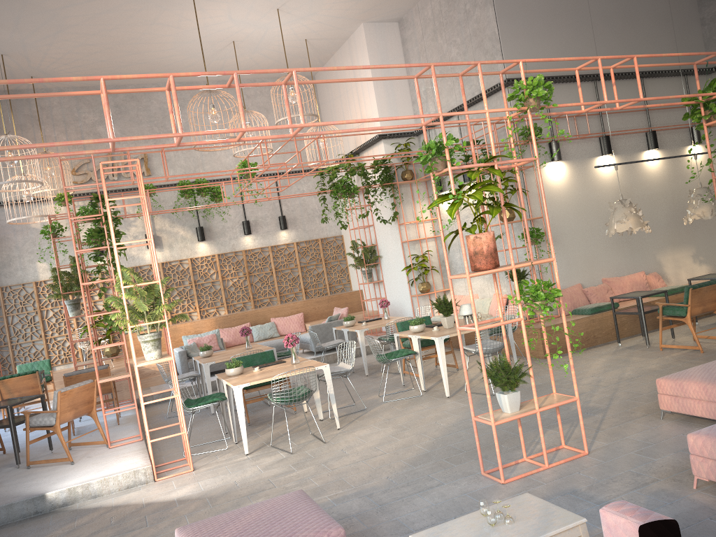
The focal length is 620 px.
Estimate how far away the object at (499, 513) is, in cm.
350.3
